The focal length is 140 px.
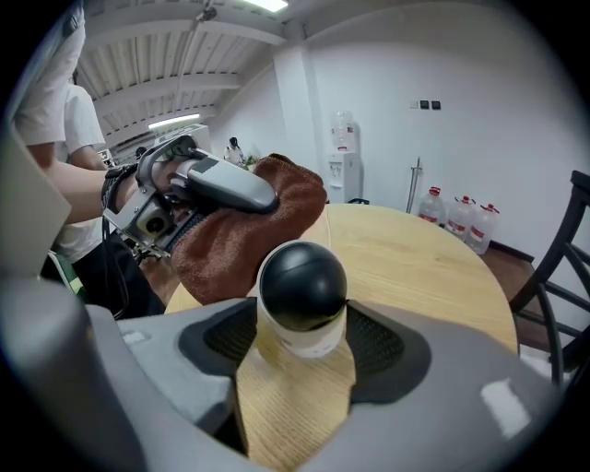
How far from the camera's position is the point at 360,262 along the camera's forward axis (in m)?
0.22

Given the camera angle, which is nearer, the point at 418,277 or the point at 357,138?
the point at 418,277

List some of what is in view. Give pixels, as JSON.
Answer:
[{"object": "cloth", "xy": [234, 242]}]

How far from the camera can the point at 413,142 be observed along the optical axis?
100.8cm

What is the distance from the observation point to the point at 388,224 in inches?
11.74

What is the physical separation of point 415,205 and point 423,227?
1473 mm

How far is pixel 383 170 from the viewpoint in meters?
1.38

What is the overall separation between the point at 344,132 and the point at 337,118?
0.544 feet

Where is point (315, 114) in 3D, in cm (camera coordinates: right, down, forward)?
(23.3, -151.4, 145.1)

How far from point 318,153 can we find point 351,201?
784mm

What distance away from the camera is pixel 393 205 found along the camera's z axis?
1.47m

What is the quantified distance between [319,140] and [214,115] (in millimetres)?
4215

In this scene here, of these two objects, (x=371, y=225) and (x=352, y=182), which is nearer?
(x=371, y=225)

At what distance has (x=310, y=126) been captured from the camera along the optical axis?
1.54 metres

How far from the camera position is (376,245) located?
244 mm

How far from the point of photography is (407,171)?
3.930 feet

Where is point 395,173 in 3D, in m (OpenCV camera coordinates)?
(1.100, -0.666, 1.294)

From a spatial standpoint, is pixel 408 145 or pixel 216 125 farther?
pixel 216 125
